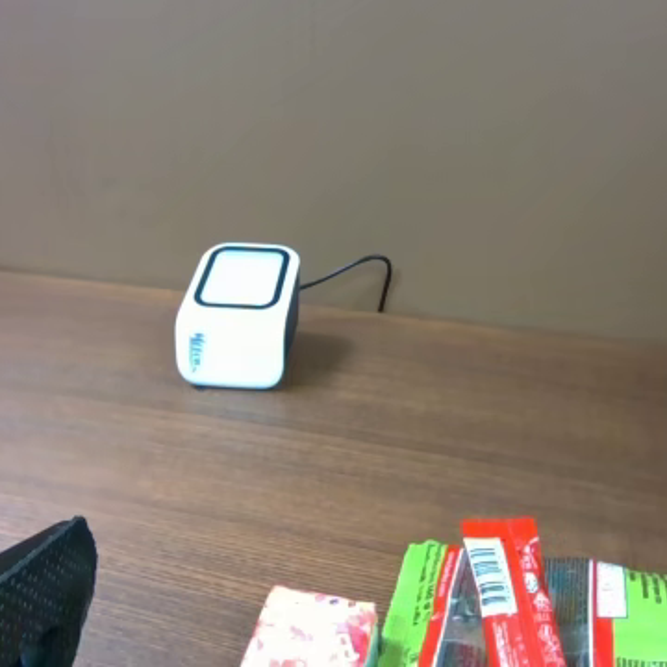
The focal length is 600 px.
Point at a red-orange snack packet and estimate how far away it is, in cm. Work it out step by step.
Pixel: (503, 543)
Opposite edges: (480, 601), (543, 587)
Size in pixels = sqrt((543 - 480)**2 + (601 - 587)**2) = 65 px
Physical size ~ 2.7 cm
Depth = focal length * physical size / size in pixels = 600 * 2.7 / 65 = 24.9 cm
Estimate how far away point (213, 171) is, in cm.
62.3
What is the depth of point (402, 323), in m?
0.62
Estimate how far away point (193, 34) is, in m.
0.57
